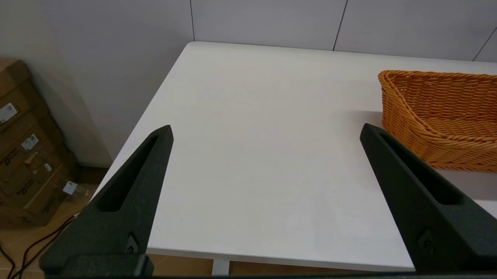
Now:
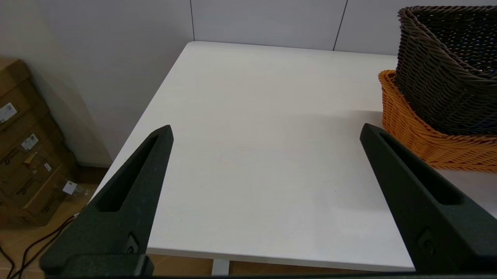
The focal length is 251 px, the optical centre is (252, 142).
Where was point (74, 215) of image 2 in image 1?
[74, 215]
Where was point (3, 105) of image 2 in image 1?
[3, 105]
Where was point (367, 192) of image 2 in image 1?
[366, 192]
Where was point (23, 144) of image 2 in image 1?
[23, 144]
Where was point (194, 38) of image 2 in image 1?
[194, 38]
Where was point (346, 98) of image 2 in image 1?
[346, 98]
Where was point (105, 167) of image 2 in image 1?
[105, 167]
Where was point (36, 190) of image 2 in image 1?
[36, 191]
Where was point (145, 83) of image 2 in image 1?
[144, 83]
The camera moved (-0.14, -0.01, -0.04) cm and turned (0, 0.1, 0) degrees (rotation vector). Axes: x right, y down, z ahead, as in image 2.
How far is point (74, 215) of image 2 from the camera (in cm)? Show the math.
In image 1: (74, 215)
Lens distortion: small
Without the rotation = (74, 215) rotated by (0, -0.1, 0) degrees = (73, 215)
Disparity in x = 73 - 74 = -1 px, too small to triangulate
Depth ≈ 98.5 cm
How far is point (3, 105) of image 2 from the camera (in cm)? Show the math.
In image 1: (3, 105)
Lens distortion: small
Without the rotation = (3, 105) rotated by (0, -0.1, 0) degrees = (2, 105)
Disparity in x = 2 - 3 = -1 px, too small to triangulate
Depth ≈ 74.0 cm
